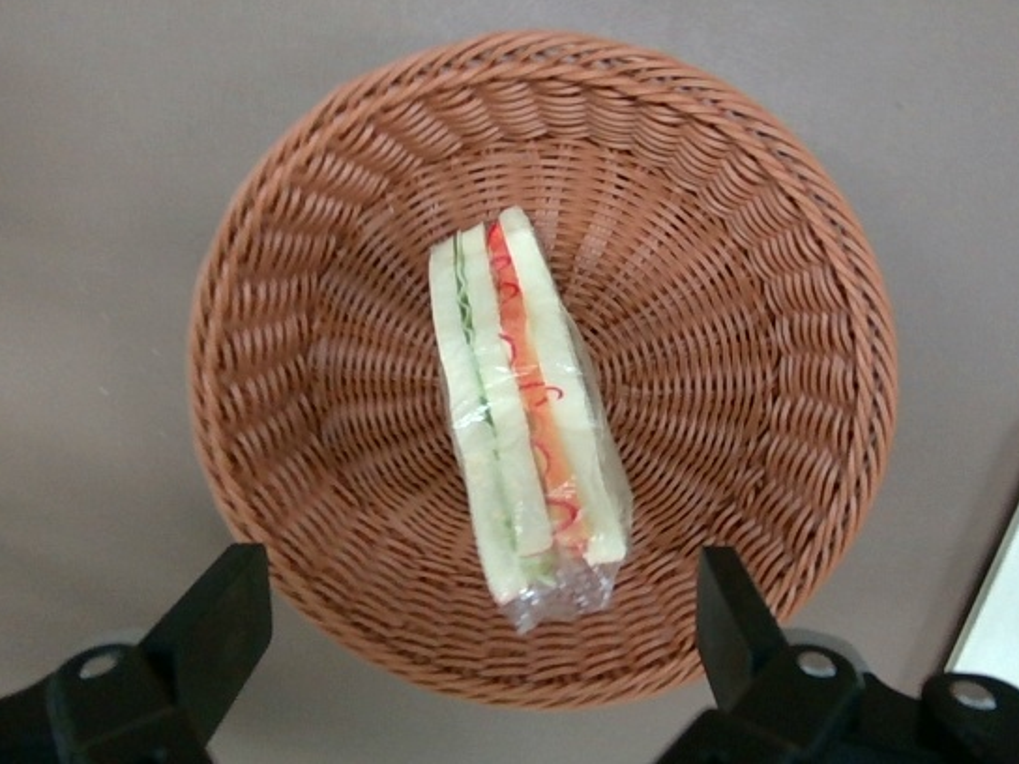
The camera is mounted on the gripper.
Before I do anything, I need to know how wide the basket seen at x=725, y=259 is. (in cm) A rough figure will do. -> My estimate is 29 cm.
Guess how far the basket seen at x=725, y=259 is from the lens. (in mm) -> Estimated at 325 mm.
